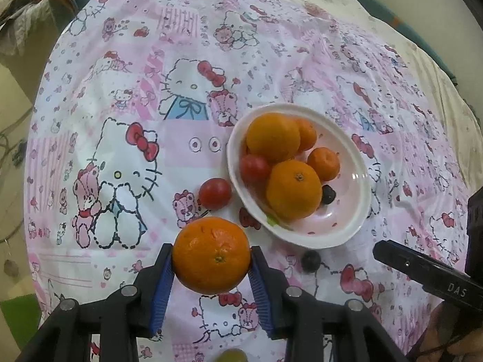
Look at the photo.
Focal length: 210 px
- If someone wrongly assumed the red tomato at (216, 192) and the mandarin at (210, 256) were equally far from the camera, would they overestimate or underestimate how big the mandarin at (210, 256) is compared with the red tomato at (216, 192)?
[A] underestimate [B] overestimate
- B
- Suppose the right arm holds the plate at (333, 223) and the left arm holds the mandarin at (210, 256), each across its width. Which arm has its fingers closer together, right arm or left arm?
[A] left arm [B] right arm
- A
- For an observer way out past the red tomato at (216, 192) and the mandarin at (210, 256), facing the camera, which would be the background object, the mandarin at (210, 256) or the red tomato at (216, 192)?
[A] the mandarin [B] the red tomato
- A
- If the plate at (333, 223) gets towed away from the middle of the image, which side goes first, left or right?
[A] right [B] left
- A
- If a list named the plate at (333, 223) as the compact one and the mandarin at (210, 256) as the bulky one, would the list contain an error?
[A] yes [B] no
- A
